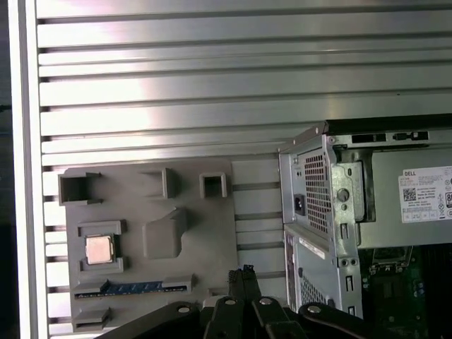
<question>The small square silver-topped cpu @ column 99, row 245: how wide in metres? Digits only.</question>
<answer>0.033</answer>
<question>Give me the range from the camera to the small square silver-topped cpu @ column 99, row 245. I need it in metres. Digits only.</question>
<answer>0.347</answer>
